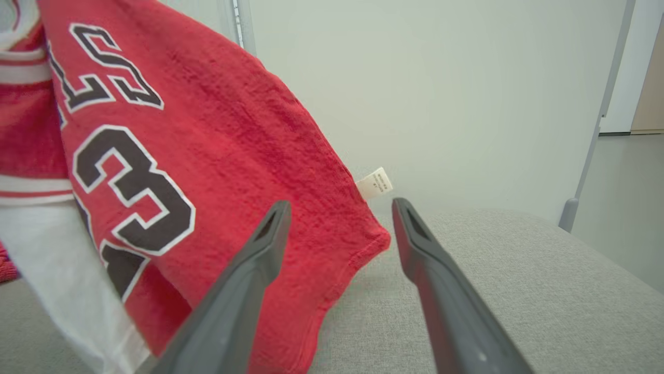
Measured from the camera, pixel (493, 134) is 72.0 centimeters away.
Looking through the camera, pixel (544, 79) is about 66.4 centimeters away.
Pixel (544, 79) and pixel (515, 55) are 10.6 centimeters apart.
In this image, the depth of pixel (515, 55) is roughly 64.7 centimeters.
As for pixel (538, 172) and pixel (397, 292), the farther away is pixel (538, 172).
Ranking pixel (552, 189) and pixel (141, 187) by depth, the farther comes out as pixel (552, 189).
